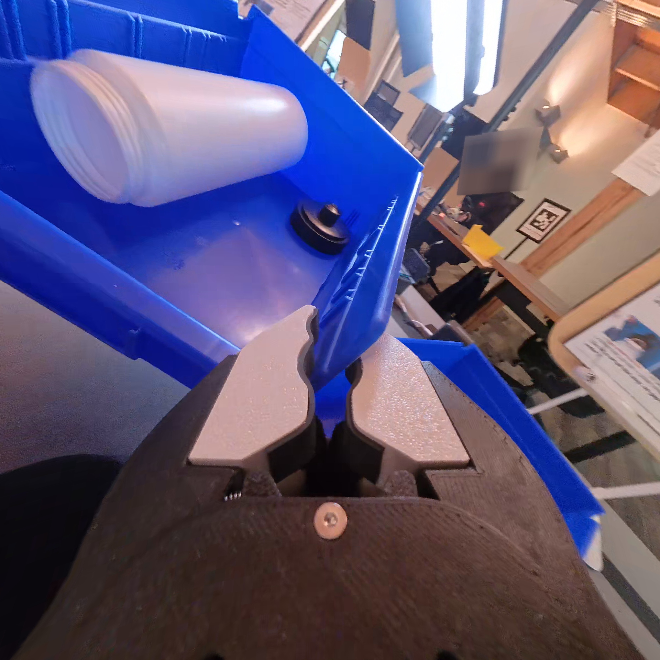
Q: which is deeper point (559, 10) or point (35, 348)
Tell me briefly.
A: Between point (559, 10) and point (35, 348), the object deeper in the scene is point (559, 10).
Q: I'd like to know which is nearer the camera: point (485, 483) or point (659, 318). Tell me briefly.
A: Comparing how far point (485, 483) and point (659, 318) are from the camera, the nearer is point (485, 483).
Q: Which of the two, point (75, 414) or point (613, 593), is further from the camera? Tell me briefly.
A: Out of point (75, 414) and point (613, 593), the one further from the camera is point (613, 593).
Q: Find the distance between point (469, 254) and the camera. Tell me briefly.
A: Point (469, 254) appears at a camera distance of 1.542 metres.
